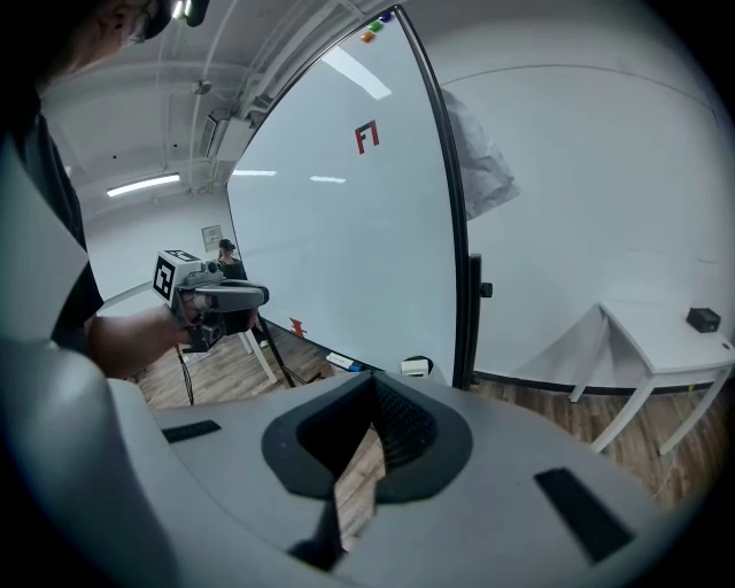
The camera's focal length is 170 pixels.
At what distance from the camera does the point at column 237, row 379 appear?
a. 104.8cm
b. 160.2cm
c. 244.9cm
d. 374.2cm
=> b
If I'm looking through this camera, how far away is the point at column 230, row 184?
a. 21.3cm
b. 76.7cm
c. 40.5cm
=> b
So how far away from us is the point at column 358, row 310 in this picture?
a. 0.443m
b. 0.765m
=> a
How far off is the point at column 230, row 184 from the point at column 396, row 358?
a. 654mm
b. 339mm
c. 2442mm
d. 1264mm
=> d
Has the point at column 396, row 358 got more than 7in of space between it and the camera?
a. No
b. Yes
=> b
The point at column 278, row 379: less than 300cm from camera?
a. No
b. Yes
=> b
